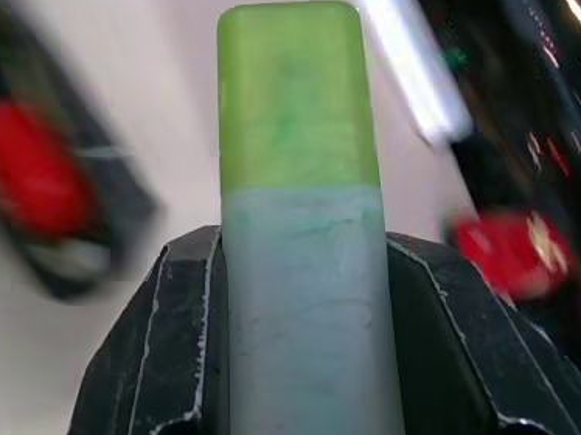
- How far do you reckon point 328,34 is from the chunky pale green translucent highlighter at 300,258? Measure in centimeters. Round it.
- 4cm
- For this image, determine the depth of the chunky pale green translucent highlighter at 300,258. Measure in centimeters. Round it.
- It's 9cm away.
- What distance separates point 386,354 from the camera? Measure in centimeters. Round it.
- 9cm or so.
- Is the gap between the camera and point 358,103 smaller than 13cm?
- yes
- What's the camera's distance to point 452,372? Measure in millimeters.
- I'd estimate 68mm.
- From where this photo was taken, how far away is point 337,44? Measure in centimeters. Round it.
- The depth is 10cm.
